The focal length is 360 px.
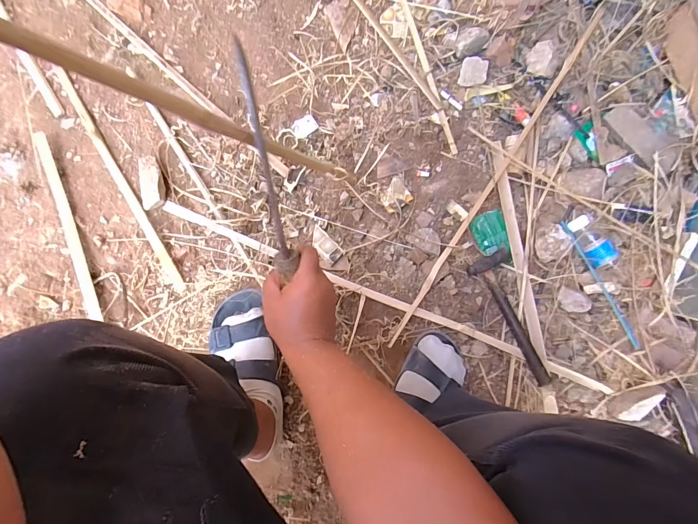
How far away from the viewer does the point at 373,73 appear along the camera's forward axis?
0.71 meters

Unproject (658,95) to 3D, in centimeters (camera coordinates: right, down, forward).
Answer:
(55.6, -30.0, 64.3)

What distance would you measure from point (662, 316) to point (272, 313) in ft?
2.09

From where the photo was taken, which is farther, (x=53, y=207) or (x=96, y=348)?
(x=53, y=207)

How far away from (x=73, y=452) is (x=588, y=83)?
861mm

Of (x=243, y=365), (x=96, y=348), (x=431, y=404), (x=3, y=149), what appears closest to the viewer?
(x=96, y=348)

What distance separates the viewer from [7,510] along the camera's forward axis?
16.8 centimetres

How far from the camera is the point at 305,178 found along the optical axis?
689mm

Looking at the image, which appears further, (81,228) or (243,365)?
(81,228)

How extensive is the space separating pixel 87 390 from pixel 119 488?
64mm

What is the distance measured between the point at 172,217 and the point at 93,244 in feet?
0.50

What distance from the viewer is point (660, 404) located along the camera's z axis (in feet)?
1.91

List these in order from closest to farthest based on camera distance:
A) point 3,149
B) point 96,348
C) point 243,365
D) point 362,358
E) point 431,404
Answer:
1. point 96,348
2. point 431,404
3. point 243,365
4. point 362,358
5. point 3,149

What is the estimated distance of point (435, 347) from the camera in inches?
23.48

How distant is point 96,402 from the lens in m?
0.23

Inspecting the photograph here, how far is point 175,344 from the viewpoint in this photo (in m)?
0.64

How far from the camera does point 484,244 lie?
0.66 m

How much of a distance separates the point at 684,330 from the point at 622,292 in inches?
4.87

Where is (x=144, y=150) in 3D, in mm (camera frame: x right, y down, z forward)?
(-400, -217, 699)

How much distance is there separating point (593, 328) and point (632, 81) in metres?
0.44

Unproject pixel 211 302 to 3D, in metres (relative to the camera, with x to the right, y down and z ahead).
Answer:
(-0.248, 0.073, 0.643)

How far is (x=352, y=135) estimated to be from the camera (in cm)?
68.6

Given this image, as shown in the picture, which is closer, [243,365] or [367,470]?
[367,470]
